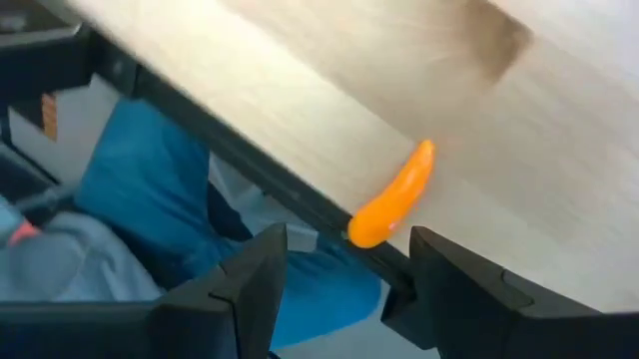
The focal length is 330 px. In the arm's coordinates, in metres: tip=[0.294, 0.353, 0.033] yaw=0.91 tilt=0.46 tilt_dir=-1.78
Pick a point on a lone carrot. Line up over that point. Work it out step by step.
Lone carrot: pixel (392, 195)
Where the gripper would land: (373, 199)
Gap right in the image ~ 0.008 m
Gap up in the image ~ 0.003 m
Image right, in the arm's axes = (cos(yaw), sin(yaw)) = (cos(0.91), sin(0.91)) = (0.614, 0.790)
Image up, in the arm's axes = (-sin(yaw), cos(yaw)) = (-0.790, 0.614)
Move = gap right * image right + gap up * image up = 0.008 * (0.614, 0.790) + 0.003 * (-0.790, 0.614) = (0.003, 0.008) m
Target = tip + move = (0.294, 0.353) + (0.003, 0.008) = (0.297, 0.361) m
Length of the move = sqrt(0.003**2 + 0.008**2) = 0.009 m
Lined up to begin with (within 0.02 m)? 0.009 < 0.02, so yes
